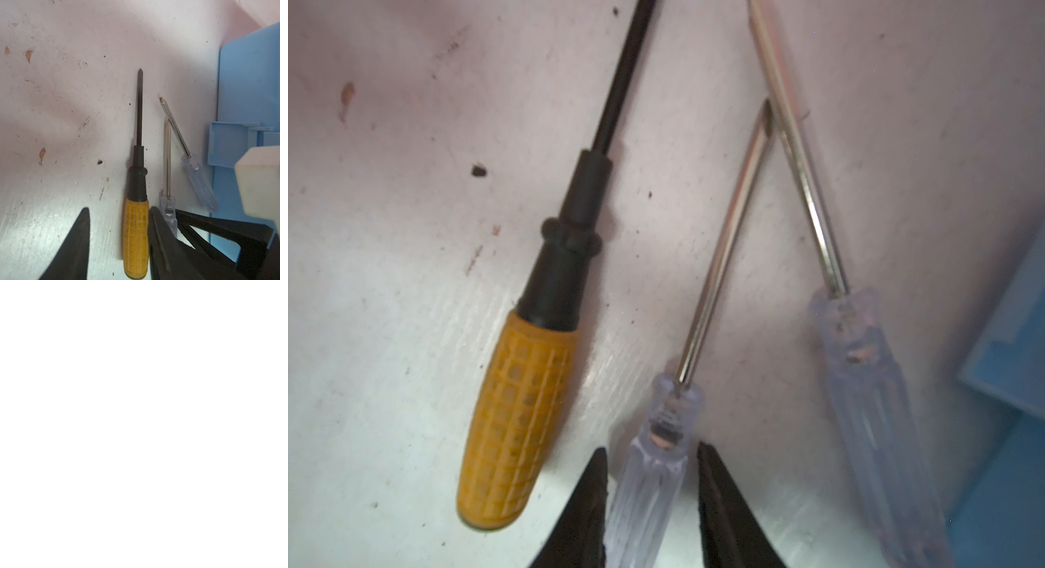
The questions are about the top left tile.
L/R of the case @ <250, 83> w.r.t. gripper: right
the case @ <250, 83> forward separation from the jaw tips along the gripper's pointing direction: 13.0 centimetres
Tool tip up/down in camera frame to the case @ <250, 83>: up
